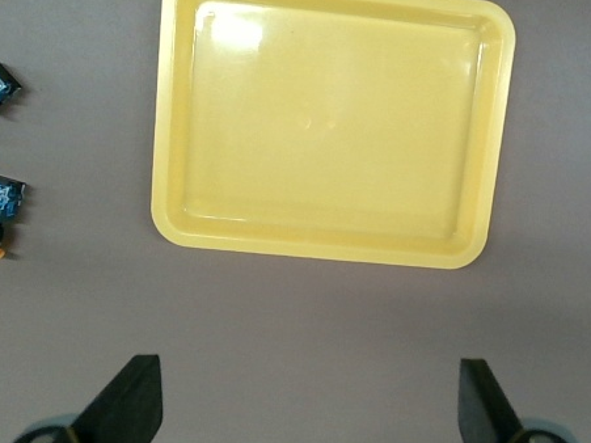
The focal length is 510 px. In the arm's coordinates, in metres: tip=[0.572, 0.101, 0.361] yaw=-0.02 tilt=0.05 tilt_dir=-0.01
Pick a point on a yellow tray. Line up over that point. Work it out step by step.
Yellow tray: pixel (329, 110)
Going straight down, the gripper lands at: (319, 201)
Offset right in the picture: about 0.012 m
Offset up in the picture: about 0.093 m
Picture right, in the arm's axes = (cos(yaw), sin(yaw)) = (cos(-0.02), sin(-0.02)) = (1.000, -0.020)
Picture up, in the arm's axes = (-sin(yaw), cos(yaw)) = (0.020, 1.000)
Move = offset right * picture right + offset up * picture up = 0.012 * (1.000, -0.020) + 0.093 * (0.020, 1.000) = (0.014, 0.093) m
Goal = tip + move = (0.572, 0.101) + (0.014, 0.093) = (0.586, 0.194) m
Distance to move = sqrt(0.014^2 + 0.093^2) = 0.094 m
Lined up before moving (within 0.02 m)? 0.094 >= 0.02, so no
